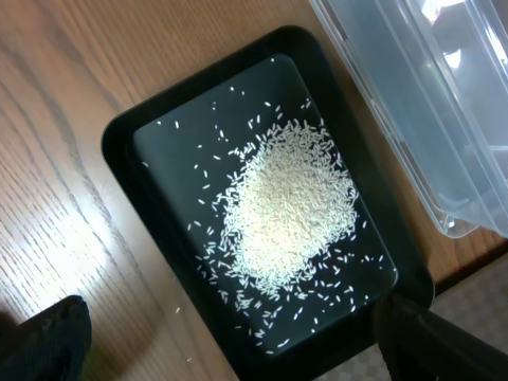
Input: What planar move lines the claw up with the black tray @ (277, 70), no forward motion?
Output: right by 4.2 cm / up by 3.5 cm
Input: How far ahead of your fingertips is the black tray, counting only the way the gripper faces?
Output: 24.3 cm
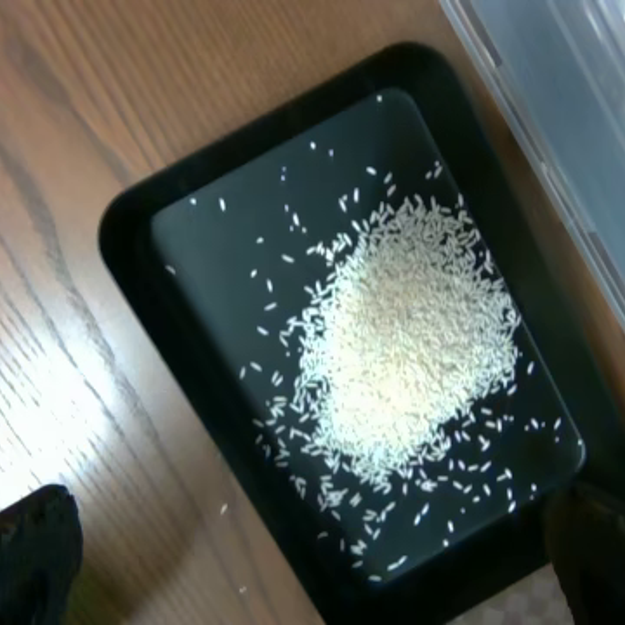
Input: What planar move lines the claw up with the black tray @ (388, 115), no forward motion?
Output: right by 4.2 cm / up by 3.5 cm
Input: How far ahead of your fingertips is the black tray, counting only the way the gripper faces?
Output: 24.5 cm
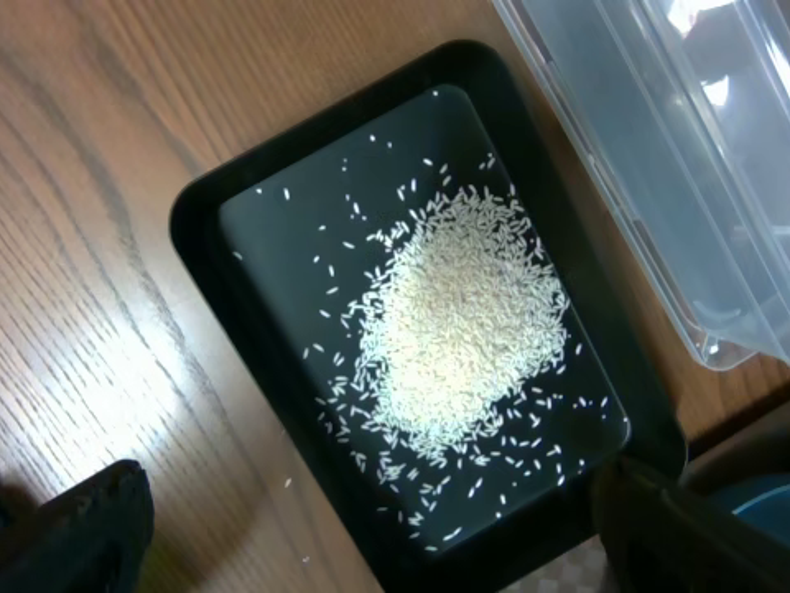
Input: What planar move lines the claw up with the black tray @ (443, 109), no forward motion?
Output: right by 4.2 cm / up by 3.5 cm
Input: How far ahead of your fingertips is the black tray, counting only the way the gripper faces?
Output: 24.3 cm
